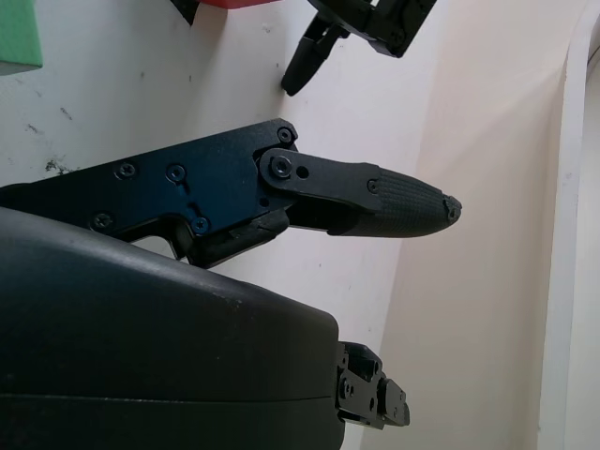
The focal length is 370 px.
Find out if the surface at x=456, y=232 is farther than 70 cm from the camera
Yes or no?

No

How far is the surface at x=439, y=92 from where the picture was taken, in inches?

About 26 in.

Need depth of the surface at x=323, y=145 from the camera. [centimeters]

Somewhere near 38 cm.

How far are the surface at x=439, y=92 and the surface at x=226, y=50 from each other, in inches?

I'd say 21 in.

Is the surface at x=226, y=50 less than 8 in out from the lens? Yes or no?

No

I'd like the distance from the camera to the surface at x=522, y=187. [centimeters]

56 cm.

